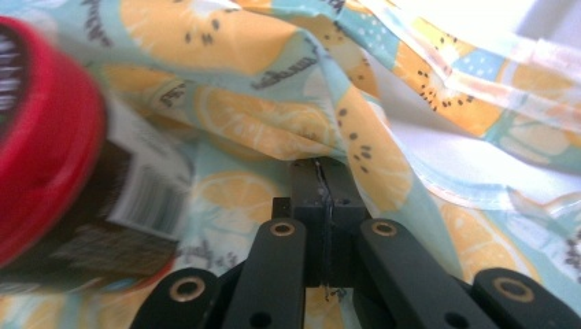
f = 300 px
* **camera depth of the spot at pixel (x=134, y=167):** 8.6 cm
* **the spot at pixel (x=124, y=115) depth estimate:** 7.7 cm
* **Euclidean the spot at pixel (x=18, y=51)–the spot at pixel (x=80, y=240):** 4.5 cm
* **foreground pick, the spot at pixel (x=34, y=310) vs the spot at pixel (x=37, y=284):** the spot at pixel (x=37, y=284)
